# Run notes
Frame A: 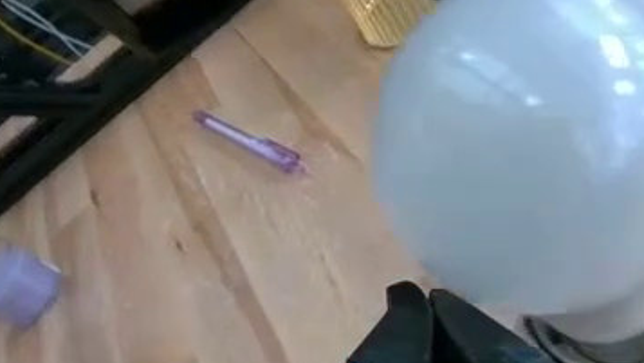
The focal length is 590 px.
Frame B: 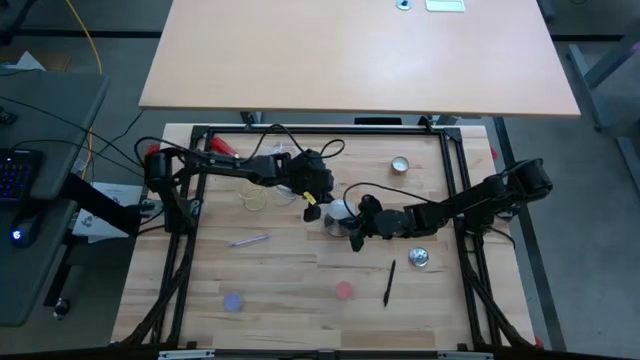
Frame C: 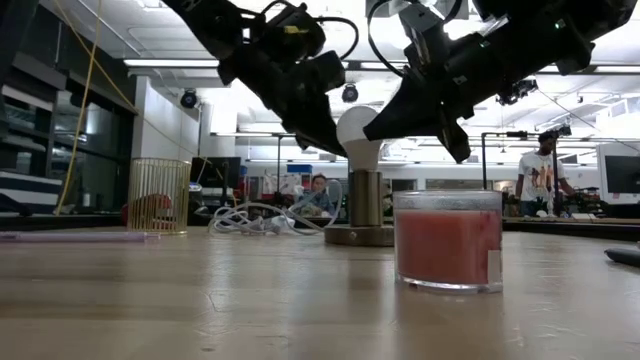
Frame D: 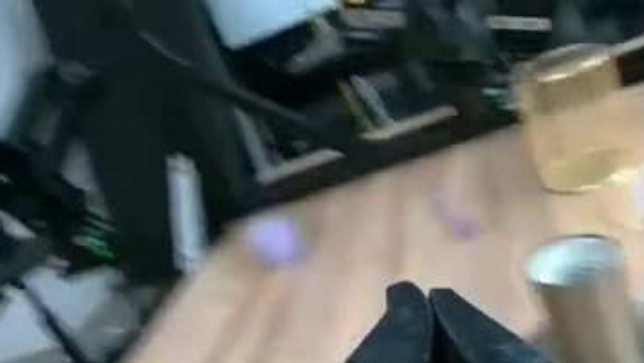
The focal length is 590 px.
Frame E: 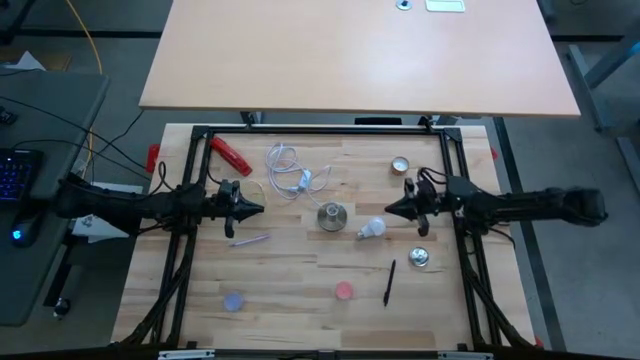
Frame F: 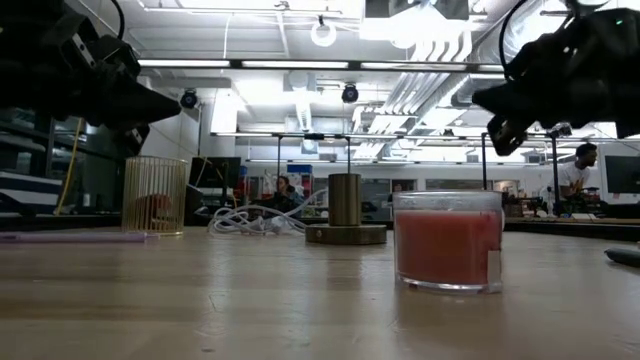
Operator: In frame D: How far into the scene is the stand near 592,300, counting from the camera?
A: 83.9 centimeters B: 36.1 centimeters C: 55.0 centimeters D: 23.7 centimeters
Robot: D
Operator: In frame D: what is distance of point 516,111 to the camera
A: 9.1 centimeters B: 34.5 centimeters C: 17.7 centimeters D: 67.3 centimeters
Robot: D
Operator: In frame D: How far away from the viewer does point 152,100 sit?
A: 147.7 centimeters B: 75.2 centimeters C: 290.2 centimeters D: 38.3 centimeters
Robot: B
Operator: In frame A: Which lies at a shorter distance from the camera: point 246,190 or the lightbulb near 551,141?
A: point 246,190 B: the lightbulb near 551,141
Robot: B
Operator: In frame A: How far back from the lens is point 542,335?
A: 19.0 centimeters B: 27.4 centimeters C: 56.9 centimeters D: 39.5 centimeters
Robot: A
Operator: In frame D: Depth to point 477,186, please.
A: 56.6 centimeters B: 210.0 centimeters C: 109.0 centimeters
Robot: A
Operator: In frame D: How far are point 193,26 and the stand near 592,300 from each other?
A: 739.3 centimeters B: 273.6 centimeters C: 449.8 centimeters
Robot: B
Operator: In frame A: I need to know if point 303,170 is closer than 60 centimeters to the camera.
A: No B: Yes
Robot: B
